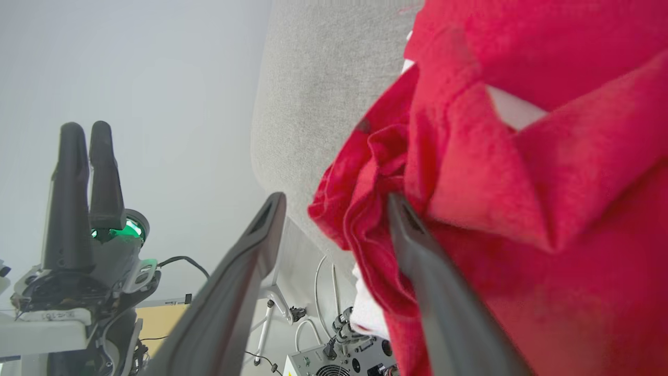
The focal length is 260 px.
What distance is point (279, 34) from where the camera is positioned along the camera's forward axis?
0.358m

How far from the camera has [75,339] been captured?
0.443ft

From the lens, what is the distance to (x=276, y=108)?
1.104 ft

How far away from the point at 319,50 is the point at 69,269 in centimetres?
25.2

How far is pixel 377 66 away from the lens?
0.588 ft

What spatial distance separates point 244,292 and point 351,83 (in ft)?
0.587

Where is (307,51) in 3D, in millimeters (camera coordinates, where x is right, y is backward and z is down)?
(-27, -273, -141)

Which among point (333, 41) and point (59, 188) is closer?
point (59, 188)

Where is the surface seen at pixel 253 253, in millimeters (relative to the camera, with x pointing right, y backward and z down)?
(-23, -75, 21)

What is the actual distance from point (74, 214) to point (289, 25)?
30.3cm

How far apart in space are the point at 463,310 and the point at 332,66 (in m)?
0.217

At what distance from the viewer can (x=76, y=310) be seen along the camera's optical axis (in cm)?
13.7

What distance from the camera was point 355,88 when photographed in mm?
199

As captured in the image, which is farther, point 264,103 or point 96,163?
point 264,103

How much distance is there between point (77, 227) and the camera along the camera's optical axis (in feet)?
0.466

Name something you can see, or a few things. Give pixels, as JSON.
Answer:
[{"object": "fan box", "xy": [313, 363]}]

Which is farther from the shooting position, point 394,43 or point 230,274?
point 394,43

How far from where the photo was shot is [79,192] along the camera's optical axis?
14.6cm
